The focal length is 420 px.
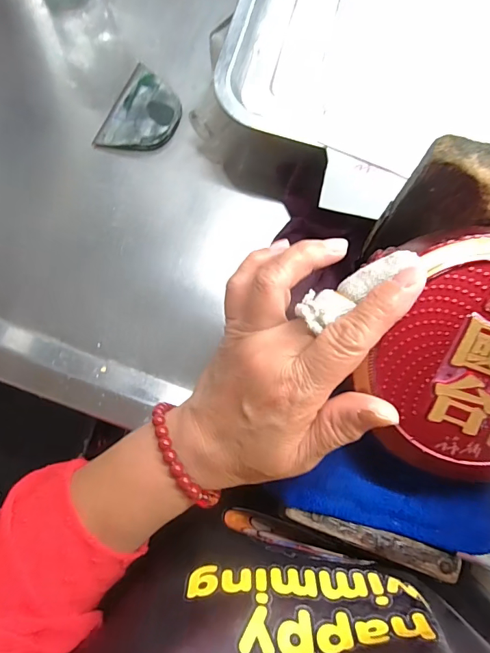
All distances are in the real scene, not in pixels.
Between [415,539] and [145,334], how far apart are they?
9.49 inches

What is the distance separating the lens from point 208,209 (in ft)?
1.175

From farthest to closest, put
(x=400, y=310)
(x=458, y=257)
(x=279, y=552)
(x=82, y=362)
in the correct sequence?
(x=82, y=362) > (x=279, y=552) > (x=458, y=257) > (x=400, y=310)

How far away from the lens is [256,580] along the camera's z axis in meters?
0.239

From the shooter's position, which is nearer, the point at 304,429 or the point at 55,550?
the point at 304,429

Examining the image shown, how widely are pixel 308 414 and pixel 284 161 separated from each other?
23.4 centimetres

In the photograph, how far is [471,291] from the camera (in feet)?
0.699

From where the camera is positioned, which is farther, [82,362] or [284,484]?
[82,362]

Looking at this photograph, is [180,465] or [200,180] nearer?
[180,465]

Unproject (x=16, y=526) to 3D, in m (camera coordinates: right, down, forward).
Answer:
(-0.140, 0.121, 0.258)

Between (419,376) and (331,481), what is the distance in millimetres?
94

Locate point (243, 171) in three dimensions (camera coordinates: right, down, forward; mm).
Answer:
(-2, -134, 357)

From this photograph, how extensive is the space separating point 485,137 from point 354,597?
0.415 m

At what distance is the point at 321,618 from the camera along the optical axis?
0.220 meters

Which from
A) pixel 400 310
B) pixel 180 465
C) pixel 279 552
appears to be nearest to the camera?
pixel 400 310

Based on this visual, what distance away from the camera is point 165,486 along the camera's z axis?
233mm

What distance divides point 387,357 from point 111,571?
210mm

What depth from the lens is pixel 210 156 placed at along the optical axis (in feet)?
1.194

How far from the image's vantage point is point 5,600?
245mm

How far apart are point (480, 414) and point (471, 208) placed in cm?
11.5

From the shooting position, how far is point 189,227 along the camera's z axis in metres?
0.356

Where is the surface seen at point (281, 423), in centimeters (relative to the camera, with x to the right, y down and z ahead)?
(1.7, 4.6, 20.1)

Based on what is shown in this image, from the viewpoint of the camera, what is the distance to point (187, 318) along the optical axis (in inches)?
13.50
